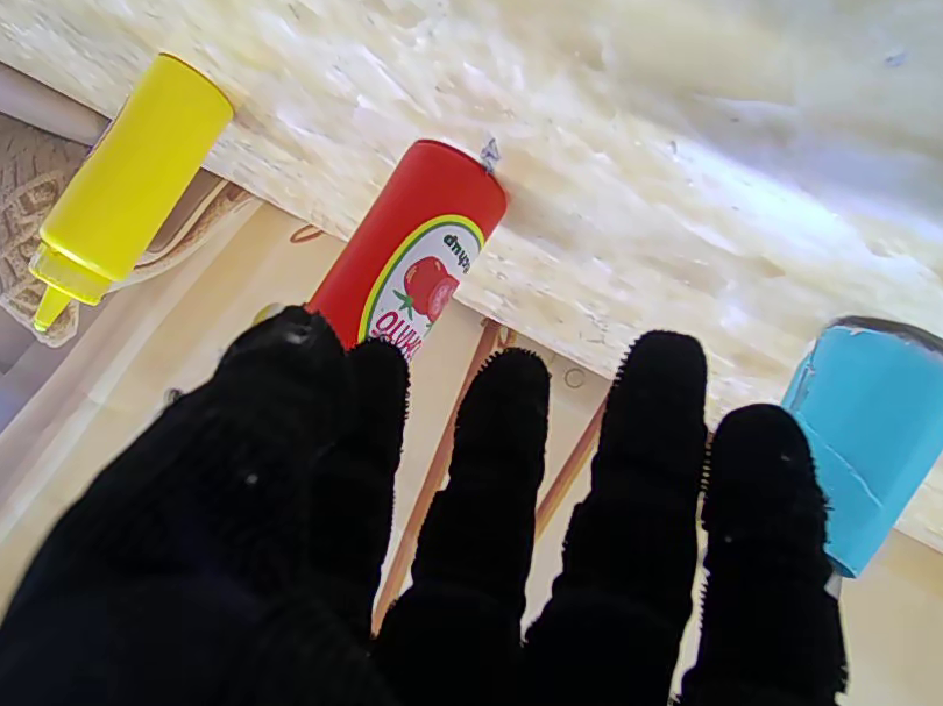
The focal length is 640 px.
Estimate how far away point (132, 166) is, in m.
0.323
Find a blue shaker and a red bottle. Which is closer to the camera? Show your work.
Blue shaker: at (878, 435), depth: about 18.0 cm
Red bottle: at (418, 255), depth: about 23.5 cm
Compare the depths: 18.0 < 23.5
Closer: blue shaker
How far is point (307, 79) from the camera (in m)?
0.253
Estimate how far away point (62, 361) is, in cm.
51.7
